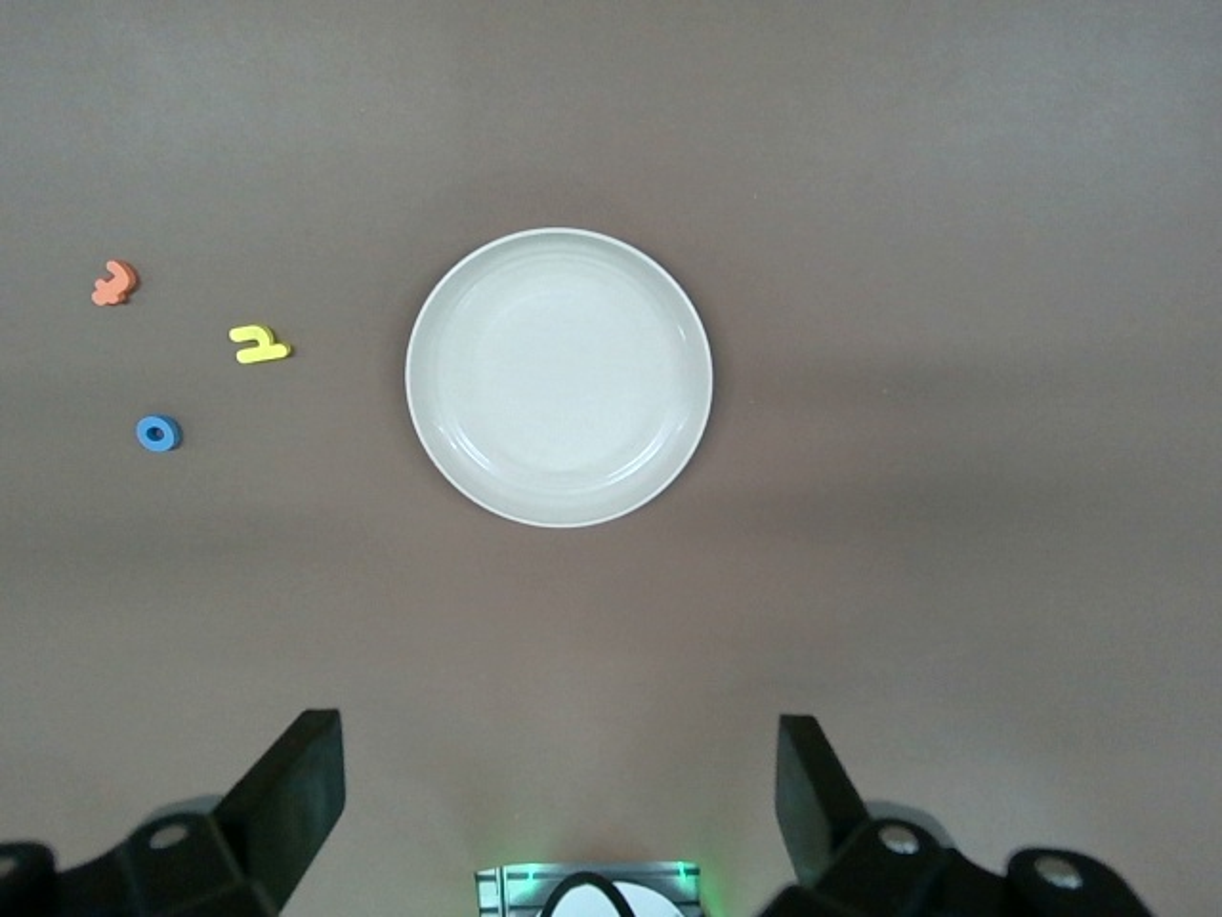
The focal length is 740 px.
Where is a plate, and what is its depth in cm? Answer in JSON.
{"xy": [558, 373], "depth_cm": 49.7}
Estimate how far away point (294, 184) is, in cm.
45.7
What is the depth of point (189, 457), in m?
0.513
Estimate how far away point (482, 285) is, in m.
0.470
